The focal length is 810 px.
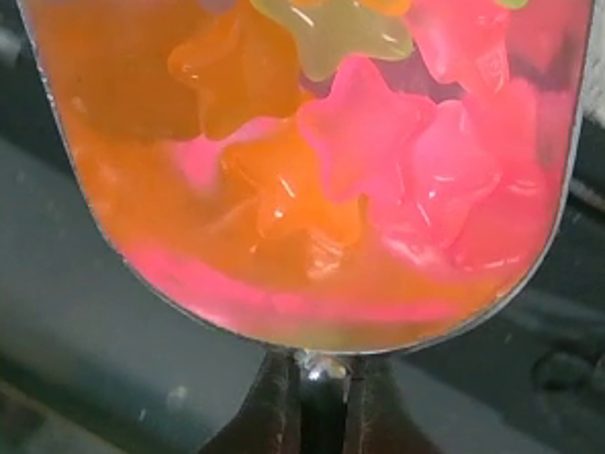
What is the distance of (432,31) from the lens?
8.4 cm

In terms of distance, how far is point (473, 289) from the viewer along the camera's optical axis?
9.8 centimetres

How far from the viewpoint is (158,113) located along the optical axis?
94 mm

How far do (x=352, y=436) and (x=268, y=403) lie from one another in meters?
0.02

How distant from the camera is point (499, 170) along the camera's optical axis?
0.09 metres

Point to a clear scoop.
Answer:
[305, 311]

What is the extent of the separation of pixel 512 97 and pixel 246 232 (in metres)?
0.04

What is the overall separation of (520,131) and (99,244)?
348 millimetres

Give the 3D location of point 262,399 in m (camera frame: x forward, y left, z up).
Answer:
(0.112, 0.005, -0.024)

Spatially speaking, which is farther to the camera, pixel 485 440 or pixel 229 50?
pixel 485 440

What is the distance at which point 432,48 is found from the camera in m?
0.08

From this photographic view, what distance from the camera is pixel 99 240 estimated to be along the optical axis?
16.07 inches

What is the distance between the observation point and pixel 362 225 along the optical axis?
0.313 feet

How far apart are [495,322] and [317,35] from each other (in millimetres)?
266

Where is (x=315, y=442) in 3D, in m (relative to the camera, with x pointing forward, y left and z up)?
(0.097, -0.002, -0.026)

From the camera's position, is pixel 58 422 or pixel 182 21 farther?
pixel 58 422

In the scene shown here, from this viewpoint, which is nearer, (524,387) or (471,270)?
(471,270)

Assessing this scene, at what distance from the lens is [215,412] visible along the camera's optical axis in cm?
47.2
